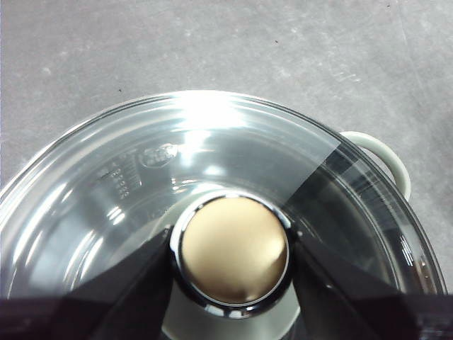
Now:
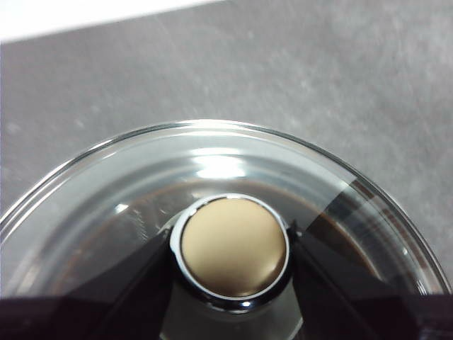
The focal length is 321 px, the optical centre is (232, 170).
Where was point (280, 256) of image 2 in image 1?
moved
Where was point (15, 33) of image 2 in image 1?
out of view
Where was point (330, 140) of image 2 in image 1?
[321, 93]
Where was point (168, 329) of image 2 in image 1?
moved
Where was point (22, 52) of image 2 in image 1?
out of view
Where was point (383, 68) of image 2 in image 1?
[377, 16]
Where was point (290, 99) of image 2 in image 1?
[280, 48]
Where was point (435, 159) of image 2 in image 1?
[426, 114]
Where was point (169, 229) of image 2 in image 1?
on the gripper
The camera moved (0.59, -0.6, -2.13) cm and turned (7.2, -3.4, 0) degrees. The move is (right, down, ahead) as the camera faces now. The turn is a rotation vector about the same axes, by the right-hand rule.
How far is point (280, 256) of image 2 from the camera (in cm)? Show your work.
In image 1: it moved, so can't triangulate
Depth by eye: about 10.7 cm
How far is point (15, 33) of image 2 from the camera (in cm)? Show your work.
In image 1: out of view, so can't triangulate
Depth by eye: about 50.4 cm
